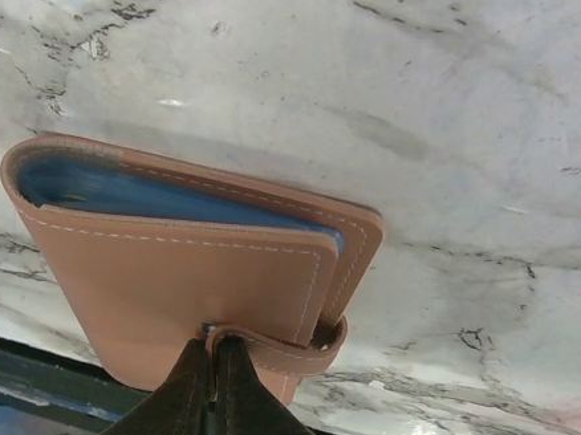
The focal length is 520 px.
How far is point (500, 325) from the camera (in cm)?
13.5
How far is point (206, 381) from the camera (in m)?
0.11
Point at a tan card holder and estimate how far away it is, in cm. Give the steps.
Location: (147, 281)
Opposite edges: (39, 246), (342, 318)
Size in pixels = sqrt((342 - 39)^2 + (318 - 246)^2) = 311 px
True size: about 7.8 cm
Depth = focal length * true size / size in pixels = 520 * 7.8 / 311 = 13.0 cm
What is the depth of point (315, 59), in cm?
8.1
